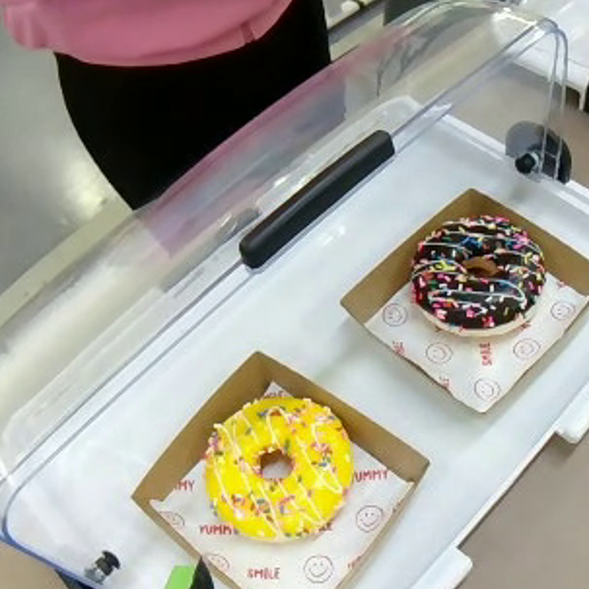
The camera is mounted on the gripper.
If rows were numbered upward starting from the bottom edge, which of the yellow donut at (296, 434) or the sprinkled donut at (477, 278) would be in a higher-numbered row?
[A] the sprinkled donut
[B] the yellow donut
A
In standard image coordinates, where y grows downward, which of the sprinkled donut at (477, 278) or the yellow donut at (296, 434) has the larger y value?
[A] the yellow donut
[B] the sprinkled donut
A
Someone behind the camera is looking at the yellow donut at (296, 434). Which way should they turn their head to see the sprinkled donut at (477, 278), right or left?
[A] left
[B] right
B
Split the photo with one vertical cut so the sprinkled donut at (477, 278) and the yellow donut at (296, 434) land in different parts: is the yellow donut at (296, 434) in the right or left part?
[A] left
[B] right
A
